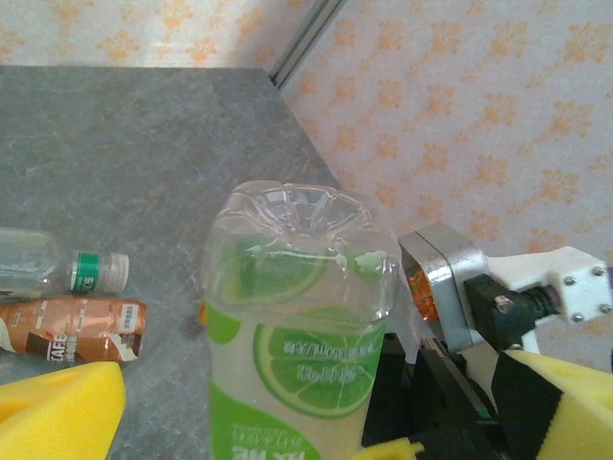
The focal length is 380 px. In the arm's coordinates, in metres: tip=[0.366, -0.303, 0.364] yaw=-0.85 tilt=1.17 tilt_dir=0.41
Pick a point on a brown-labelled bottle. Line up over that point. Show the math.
Brown-labelled bottle: pixel (67, 331)
Going straight down, the gripper lands at: (79, 459)
Gap right in the image ≈ -0.046 m
Gap up in the image ≈ 0.088 m
Image right, in the arm's axes = (cos(yaw), sin(yaw)) = (cos(-0.85), sin(-0.85)) = (0.660, -0.751)
Image up, in the arm's axes = (-sin(yaw), cos(yaw)) = (0.751, 0.660)
Move = gap right × image right + gap up × image up = -0.046 × (0.660, -0.751) + 0.088 × (0.751, 0.660) = (0.036, 0.093) m
New position = tip + move = (0.366, -0.303) + (0.036, 0.093) = (0.402, -0.210) m
Length of the move = √(0.036² + 0.093²) = 0.100 m
Lined up before the move (within 0.02 m)? 0.100 ≥ 0.02, so no
